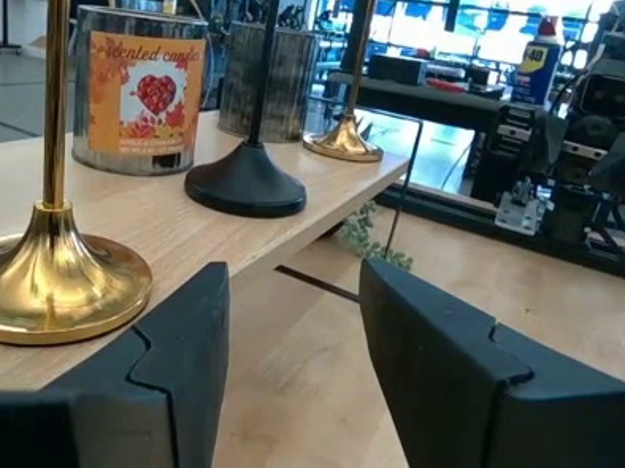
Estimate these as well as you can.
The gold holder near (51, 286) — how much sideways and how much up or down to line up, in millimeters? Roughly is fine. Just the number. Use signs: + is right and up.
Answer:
(-66, -21)
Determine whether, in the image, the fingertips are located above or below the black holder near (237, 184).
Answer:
below
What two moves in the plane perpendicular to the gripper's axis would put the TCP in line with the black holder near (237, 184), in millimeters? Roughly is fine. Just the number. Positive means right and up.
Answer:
(-14, -34)
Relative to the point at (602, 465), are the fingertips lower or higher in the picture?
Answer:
higher
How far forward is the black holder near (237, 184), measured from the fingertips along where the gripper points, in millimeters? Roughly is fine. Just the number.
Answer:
154
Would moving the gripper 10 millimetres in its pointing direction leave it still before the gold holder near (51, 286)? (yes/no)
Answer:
yes
